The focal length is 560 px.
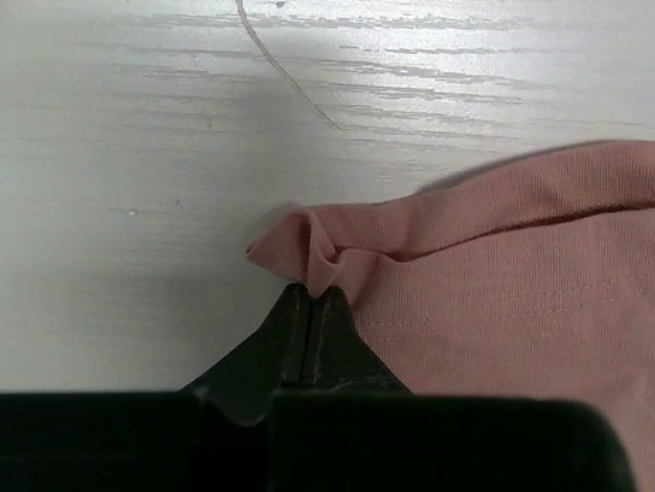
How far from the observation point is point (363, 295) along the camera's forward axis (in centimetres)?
14.9

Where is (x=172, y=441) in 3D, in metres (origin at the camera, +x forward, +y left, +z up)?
(0.038, 0.010, -0.013)

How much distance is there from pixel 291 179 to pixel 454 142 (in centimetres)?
4.4

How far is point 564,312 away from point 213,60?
114mm

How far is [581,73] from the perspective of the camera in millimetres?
142

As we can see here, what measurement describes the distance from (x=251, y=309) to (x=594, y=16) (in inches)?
4.63

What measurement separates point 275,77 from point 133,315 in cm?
7.4

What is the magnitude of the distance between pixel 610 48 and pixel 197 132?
0.108 meters

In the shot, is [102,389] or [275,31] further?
[102,389]

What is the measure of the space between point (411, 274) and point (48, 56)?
0.344ft

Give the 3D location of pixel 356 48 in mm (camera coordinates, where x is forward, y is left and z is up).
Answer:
(137, -7, 49)

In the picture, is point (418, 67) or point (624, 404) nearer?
point (418, 67)

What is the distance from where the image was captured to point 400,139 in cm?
14.3

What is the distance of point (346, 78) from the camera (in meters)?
0.139

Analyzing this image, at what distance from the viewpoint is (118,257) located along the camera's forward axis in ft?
0.483

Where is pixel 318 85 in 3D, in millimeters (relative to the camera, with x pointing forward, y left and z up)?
(139, 2, 40)

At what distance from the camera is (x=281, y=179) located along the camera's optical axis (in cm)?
14.4

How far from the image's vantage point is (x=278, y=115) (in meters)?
0.140

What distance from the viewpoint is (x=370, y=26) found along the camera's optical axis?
13.6 centimetres

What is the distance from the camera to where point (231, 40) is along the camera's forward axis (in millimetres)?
135
